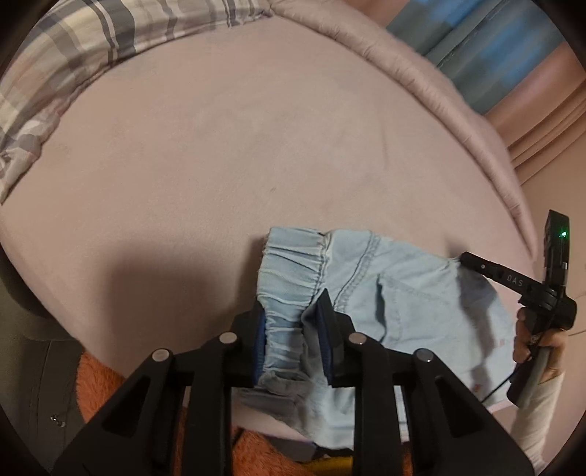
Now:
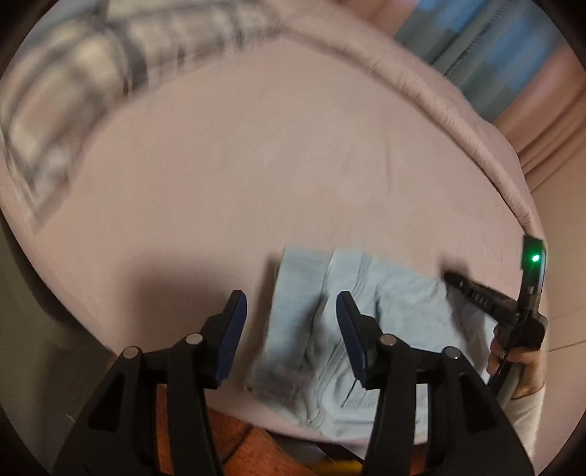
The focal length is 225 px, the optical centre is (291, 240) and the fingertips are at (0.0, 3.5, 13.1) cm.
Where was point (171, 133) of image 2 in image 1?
[155, 101]
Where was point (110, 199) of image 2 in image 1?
[86, 169]
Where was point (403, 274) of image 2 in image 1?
[410, 255]
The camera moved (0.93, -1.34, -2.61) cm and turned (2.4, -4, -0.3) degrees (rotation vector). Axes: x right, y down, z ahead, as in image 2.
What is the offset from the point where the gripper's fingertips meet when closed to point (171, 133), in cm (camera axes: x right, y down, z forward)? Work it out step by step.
In image 1: (155, 101)
Lens distortion: too large to triangulate
Estimated depth: about 22.1 cm
Right of the camera: about -14.6 cm
Down from the camera: about -13.0 cm
From the fingertips = (right, down, depth) - fingertips = (-14.6, -13.0, 22.1) - (0.0, 3.5, 13.1) = (-14.6, -16.5, 9.0) cm
If I closed now, would that point be between the fingertips? no
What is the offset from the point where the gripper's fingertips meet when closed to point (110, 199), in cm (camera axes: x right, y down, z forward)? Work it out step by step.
In image 1: (86, 169)
Lens distortion: too large to triangulate
Estimated depth: about 17.1 cm
Right of the camera: about -18.4 cm
Down from the camera: about -4.2 cm
From the fingertips = (right, down, depth) - fingertips = (-18.4, -4.2, 17.1) - (0.0, 3.5, 13.1) = (-18.4, -7.7, 4.0) cm
If I closed now, would that point be between the fingertips? no
